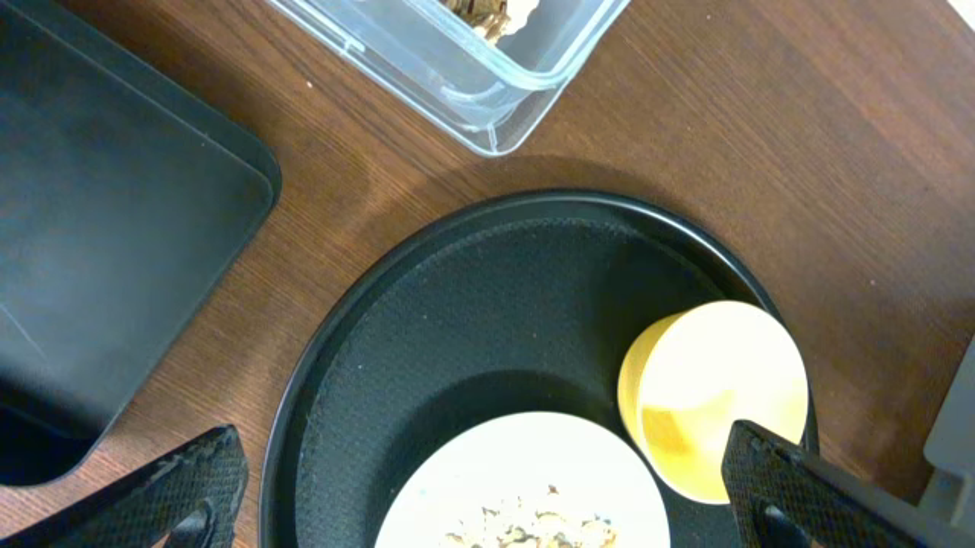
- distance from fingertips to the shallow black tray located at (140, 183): 26.0 centimeters
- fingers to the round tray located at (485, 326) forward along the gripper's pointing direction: 19.1 centimeters
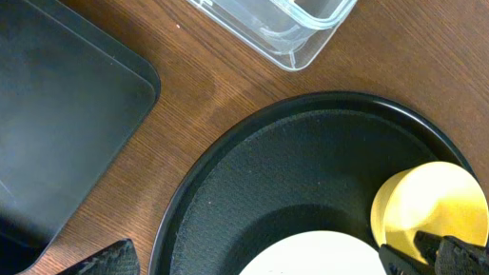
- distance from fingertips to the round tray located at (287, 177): 21.2 centimeters
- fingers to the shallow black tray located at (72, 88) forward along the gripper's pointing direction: 18.3 centimeters
